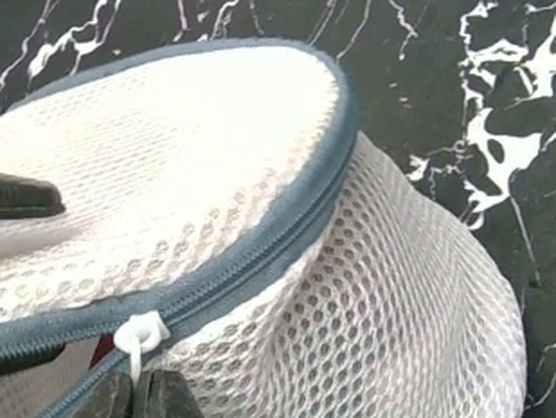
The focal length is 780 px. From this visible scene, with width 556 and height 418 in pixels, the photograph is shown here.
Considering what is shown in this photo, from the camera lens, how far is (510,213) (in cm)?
28.5

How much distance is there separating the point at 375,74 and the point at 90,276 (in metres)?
0.203

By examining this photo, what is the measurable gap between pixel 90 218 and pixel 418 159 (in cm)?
17.0

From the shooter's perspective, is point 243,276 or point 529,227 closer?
point 243,276

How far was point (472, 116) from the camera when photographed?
0.987 ft

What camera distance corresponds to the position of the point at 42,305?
0.145m

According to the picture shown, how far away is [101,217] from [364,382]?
7.2cm

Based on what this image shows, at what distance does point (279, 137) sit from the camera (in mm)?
170

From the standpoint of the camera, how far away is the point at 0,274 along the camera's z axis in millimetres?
149

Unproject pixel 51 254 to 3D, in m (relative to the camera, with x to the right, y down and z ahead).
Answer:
(-0.046, 0.009, 0.154)

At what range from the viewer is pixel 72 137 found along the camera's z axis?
7.87 inches

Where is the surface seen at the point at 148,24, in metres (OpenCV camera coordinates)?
(-0.066, -0.091, 0.395)

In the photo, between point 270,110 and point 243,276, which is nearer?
point 243,276

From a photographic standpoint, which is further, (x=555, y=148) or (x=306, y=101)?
(x=555, y=148)

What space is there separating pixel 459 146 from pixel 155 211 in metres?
0.169

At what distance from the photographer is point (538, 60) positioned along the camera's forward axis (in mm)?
294

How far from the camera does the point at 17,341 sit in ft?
0.471

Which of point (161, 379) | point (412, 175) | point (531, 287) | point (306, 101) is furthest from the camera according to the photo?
point (412, 175)

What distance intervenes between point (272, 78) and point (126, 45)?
0.223m

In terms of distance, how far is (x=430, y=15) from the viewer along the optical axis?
0.319 m

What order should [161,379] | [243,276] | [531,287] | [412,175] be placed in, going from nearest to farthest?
[161,379] < [243,276] < [531,287] < [412,175]

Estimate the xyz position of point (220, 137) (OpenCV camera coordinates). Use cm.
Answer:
(-1.4, -1.6, 17.8)

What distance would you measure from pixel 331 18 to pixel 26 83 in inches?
7.32
